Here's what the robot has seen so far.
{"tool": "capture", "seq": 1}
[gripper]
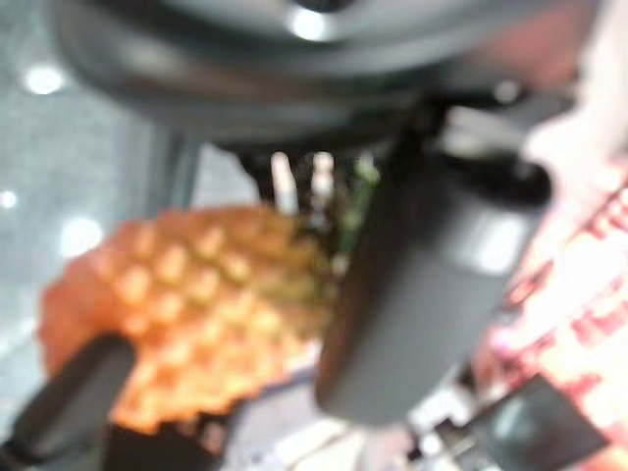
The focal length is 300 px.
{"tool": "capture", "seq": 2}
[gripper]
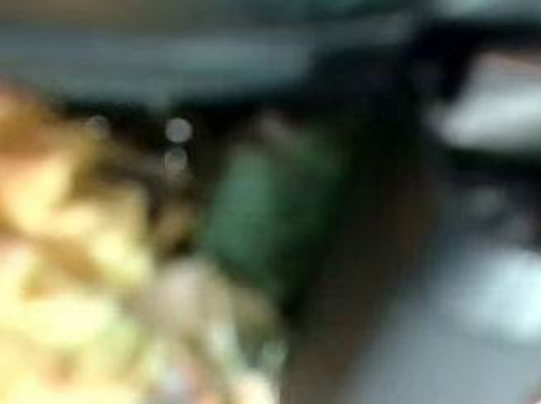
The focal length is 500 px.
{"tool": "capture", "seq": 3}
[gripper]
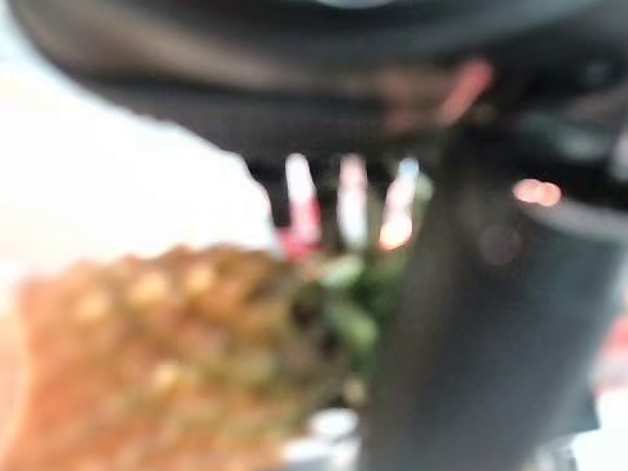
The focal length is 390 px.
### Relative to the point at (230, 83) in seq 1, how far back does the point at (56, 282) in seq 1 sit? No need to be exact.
9 cm

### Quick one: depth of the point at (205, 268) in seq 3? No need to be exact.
11 cm

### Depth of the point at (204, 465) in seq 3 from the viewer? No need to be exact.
12 cm

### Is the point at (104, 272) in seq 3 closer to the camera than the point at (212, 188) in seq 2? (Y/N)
N

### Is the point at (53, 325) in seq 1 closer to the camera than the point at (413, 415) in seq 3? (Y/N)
N

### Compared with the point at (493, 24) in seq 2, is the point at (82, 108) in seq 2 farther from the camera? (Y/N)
Y

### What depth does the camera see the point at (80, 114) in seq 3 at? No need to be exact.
19 cm

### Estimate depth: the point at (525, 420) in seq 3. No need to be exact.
6 cm

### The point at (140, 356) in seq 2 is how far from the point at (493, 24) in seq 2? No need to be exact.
8 cm

